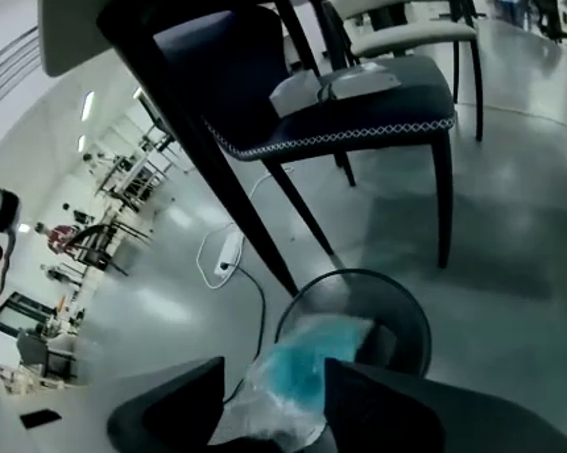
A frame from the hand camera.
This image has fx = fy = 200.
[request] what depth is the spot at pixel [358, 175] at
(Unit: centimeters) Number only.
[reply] 81.6
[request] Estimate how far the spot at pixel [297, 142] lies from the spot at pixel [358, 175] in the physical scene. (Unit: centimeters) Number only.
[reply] 56.6
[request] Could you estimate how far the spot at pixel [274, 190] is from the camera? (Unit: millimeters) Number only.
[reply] 1050
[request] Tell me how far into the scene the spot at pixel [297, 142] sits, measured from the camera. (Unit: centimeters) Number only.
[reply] 33.3
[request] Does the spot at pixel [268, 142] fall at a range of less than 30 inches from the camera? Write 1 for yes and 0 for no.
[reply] 1
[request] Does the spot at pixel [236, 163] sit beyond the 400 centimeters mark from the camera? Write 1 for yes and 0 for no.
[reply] 0
